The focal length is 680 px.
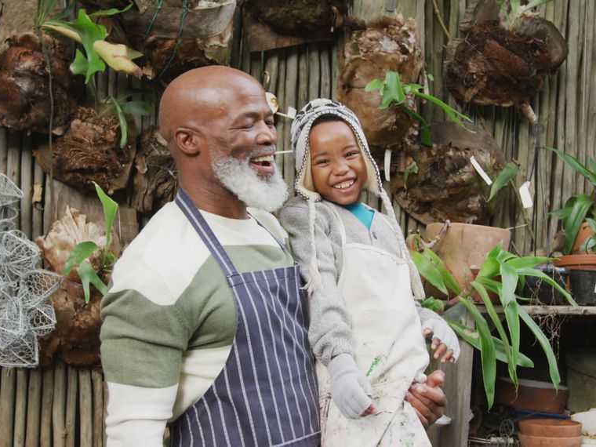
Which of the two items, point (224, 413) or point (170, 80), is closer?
point (224, 413)

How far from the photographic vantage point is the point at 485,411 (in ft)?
11.1

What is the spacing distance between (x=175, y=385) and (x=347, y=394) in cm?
36

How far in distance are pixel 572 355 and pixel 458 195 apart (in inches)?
40.8

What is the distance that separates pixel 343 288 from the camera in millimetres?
1712

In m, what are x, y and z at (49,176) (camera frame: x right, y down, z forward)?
(-1.03, -0.20, 2.85)

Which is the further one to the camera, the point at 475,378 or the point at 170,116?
the point at 475,378

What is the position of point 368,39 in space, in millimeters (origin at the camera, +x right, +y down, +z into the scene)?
(307, -803, 2961)

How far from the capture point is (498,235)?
2.91 meters

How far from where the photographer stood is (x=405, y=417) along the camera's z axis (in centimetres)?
157

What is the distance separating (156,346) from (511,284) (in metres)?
1.45

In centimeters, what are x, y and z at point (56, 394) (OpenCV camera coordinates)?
(-101, 72, 288)

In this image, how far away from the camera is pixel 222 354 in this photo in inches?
55.0

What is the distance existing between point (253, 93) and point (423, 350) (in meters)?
0.75

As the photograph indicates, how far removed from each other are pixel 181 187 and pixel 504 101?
7.24 feet

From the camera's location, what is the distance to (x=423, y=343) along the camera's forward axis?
5.58ft

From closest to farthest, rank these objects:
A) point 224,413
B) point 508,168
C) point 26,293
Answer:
point 224,413
point 26,293
point 508,168

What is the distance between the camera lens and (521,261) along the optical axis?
8.11ft

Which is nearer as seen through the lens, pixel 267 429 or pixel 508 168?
pixel 267 429

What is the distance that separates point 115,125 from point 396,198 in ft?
4.34

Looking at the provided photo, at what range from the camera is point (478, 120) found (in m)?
3.38

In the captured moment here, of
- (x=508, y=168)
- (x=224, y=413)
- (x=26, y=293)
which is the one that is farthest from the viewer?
(x=508, y=168)

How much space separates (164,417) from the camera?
1298 mm
